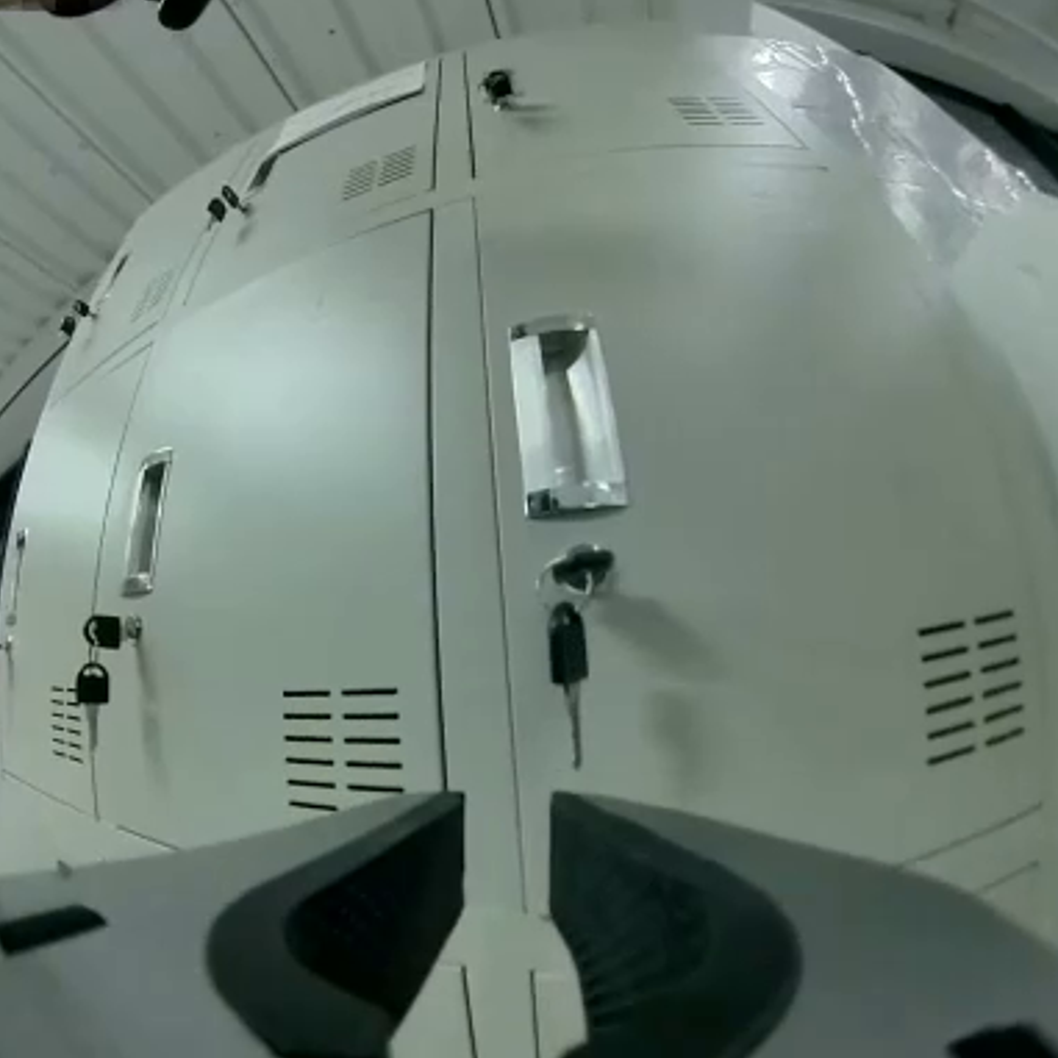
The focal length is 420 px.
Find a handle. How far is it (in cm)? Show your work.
Pixel: (562, 415)
Edge pixels: (516, 421), (613, 409)
Apparent size = √((613 − 516)² + (421 − 409)²) = 98 px
Physical size ≈ 4.5 cm
Distance from the camera = focal length × physical size / apparent size = 420 × 4.5 / 98 = 19.3 cm
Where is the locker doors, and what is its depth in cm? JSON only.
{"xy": [784, 581], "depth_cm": 15.1}
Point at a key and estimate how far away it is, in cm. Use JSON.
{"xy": [567, 642], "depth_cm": 15.5}
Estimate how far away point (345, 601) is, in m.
0.194
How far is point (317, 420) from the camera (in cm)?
22.0
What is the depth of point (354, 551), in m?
0.198
